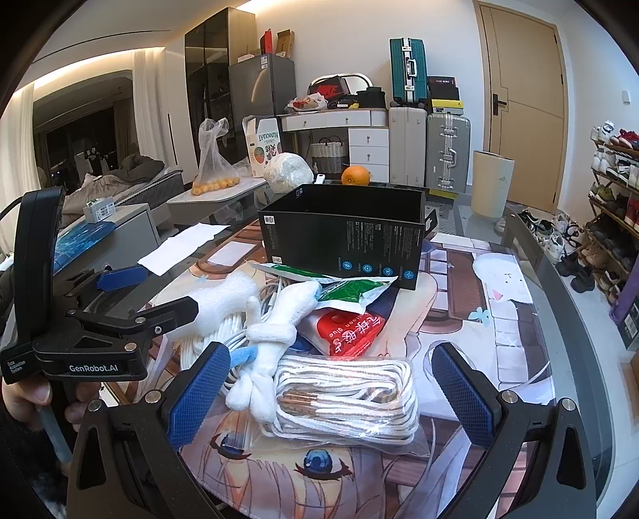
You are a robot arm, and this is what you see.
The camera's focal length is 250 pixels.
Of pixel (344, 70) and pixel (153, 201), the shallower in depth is pixel (153, 201).
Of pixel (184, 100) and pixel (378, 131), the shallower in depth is pixel (378, 131).
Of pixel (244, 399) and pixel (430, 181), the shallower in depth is pixel (244, 399).
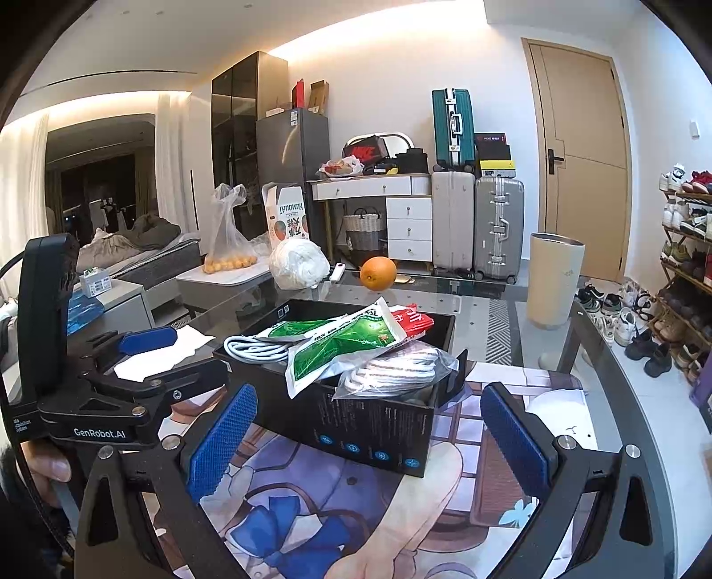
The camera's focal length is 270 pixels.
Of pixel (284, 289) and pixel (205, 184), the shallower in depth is pixel (284, 289).
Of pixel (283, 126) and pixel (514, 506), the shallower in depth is pixel (514, 506).
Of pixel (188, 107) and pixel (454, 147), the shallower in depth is pixel (454, 147).
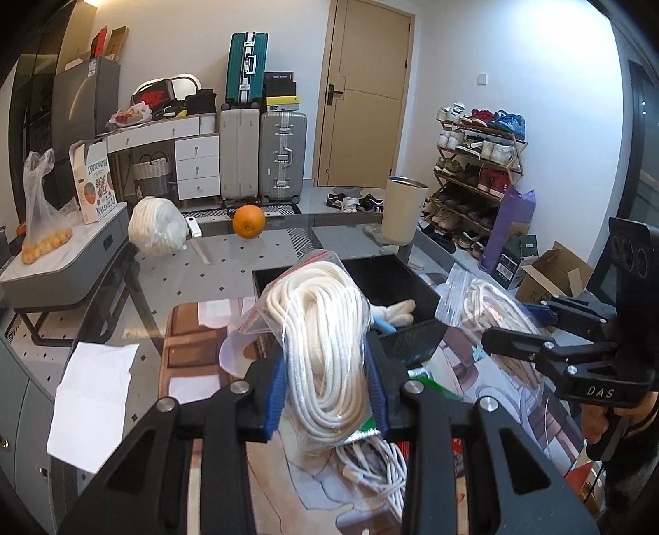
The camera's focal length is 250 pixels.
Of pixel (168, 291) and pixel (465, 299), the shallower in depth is pixel (465, 299).
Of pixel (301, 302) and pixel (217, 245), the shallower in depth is pixel (301, 302).
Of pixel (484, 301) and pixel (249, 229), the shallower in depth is pixel (484, 301).
